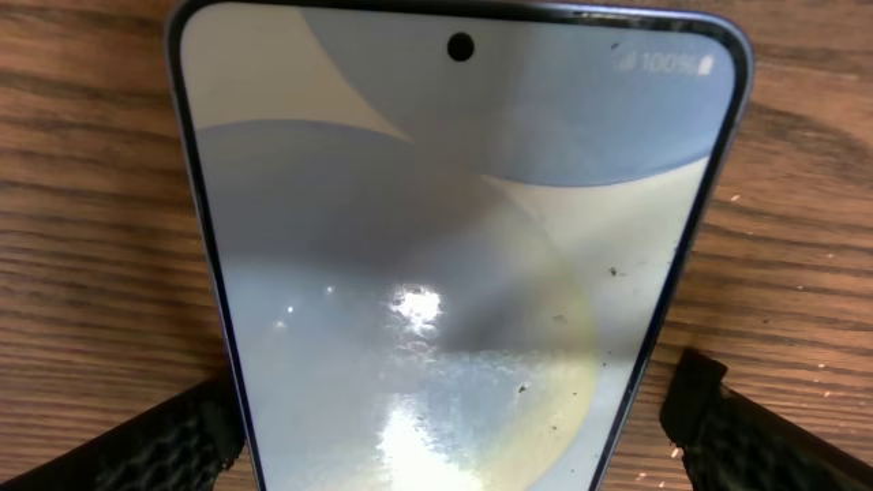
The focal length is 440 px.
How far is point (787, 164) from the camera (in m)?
0.07
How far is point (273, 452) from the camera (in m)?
0.10
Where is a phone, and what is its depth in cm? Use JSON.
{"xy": [456, 152], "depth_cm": 6.3}
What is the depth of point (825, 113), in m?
0.07
